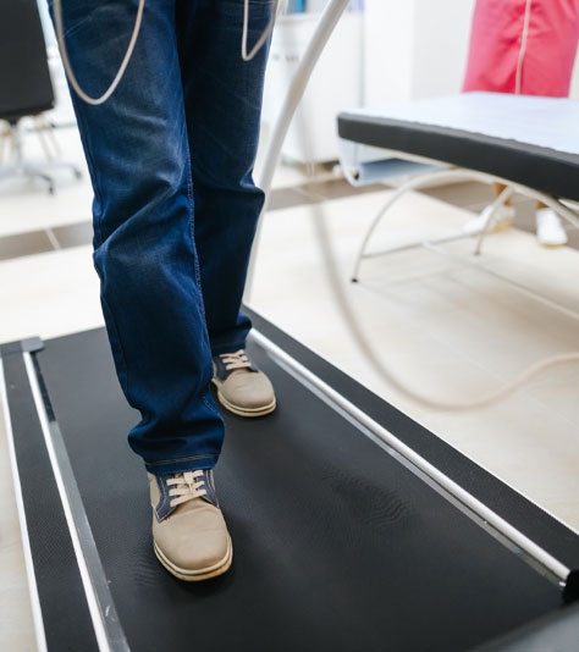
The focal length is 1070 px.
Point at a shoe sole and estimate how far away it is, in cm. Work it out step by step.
Pixel: (197, 573)
Edge pixels: (163, 565), (230, 565)
Size in the image = 230 − 163 = 67 px
Physical size ≈ 8.8 cm
Distance from the camera = focal length × physical size ÷ size in the image = 1070 × 8.8 ÷ 67 = 140.5 cm
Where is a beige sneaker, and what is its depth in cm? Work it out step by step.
Pixel: (189, 525)
Edge pixels: (174, 474), (204, 579)
Size in the image = √((204 − 174)² + (579 − 474)²) = 109 px
Physical size ≈ 14.6 cm
Distance from the camera = focal length × physical size ÷ size in the image = 1070 × 14.6 ÷ 109 = 143.3 cm
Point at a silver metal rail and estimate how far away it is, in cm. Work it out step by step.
Pixel: (412, 456)
Edge pixels: (251, 333), (566, 575)
Size in the image = √((566 − 251)² + (575 − 333)²) = 397 px
Physical size ≈ 59.8 cm
Distance from the camera = focal length × physical size ÷ size in the image = 1070 × 59.8 ÷ 397 = 161.2 cm
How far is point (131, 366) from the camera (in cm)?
141.2
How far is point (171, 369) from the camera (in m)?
1.41
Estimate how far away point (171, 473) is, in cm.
145.5
